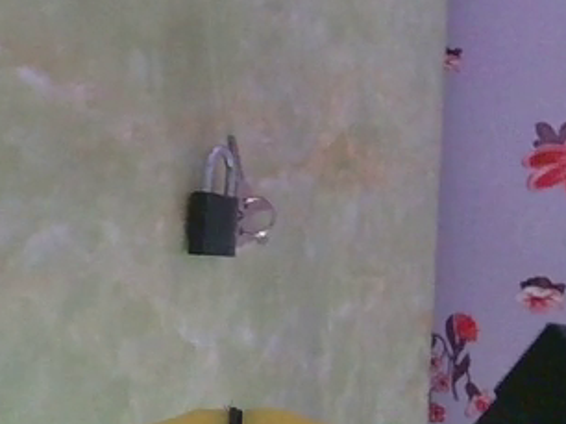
From end to end, how long is the small dark padlock located at (213, 212) (m)? Answer: ~0.048 m
What depth does the camera see the small dark padlock located at (213, 212) at (m)? Answer: ~0.324 m
